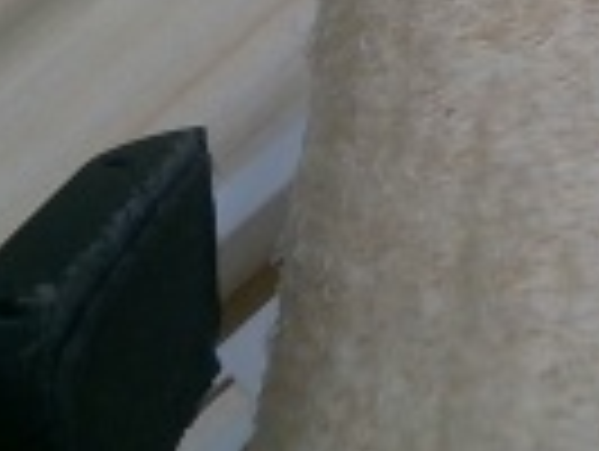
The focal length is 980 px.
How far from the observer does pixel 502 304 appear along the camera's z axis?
0.064 metres

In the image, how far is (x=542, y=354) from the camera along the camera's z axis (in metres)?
0.062

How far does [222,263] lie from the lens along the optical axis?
14.3 cm

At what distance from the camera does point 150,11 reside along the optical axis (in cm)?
17.0

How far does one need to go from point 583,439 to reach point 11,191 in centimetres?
12.1

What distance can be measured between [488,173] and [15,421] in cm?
3.6

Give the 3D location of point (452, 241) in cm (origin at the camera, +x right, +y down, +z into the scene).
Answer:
(1.1, 0.1, 6.7)

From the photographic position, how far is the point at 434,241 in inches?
2.69

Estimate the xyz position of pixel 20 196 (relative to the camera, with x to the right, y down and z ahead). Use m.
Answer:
(-0.042, -0.005, 0.161)

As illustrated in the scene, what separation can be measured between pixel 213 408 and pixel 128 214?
2.20 inches

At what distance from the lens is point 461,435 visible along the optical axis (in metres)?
0.062

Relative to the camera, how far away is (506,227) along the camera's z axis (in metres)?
0.066

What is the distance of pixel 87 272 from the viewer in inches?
2.91

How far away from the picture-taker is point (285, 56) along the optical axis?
6.39 inches

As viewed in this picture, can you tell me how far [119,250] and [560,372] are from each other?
35 millimetres

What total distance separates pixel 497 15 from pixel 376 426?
32 mm

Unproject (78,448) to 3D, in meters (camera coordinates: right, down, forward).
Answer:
(-0.014, 0.015, 0.071)
